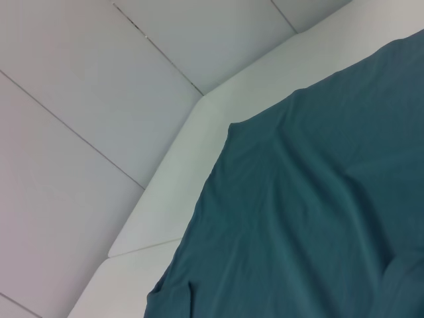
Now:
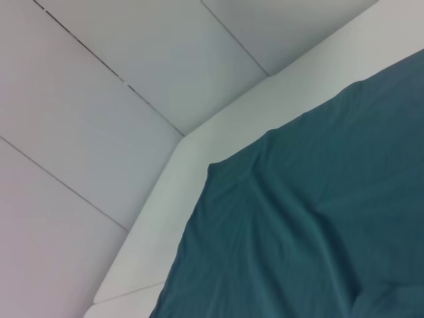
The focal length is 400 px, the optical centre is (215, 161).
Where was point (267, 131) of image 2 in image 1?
[295, 91]
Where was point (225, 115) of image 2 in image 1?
[248, 74]
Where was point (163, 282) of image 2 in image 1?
[180, 239]
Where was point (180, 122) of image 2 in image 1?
[200, 81]
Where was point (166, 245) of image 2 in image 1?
[183, 203]
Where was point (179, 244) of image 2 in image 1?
[197, 202]
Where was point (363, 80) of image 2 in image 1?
[403, 38]
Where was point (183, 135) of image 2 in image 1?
[202, 94]
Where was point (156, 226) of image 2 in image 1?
[173, 184]
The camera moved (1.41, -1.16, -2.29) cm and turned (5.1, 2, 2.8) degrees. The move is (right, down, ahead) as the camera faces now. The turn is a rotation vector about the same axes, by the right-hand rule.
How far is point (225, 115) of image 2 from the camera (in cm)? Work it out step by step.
In image 1: (248, 74)
Lens distortion: small
With the camera's turn undone = (248, 74) rotated by (-5.1, -2, -2.8) degrees = (230, 110)
Shift in x = 230 - 225 = 5 px, too small to triangulate
Depth: about 115.1 cm
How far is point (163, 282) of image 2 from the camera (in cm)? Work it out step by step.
In image 1: (180, 239)
Lens distortion: small
With the camera's turn undone = (180, 239) rotated by (-5.1, -2, -2.8) degrees = (170, 279)
Shift in x = 170 - 163 = 7 px, too small to triangulate
Depth: about 72.7 cm
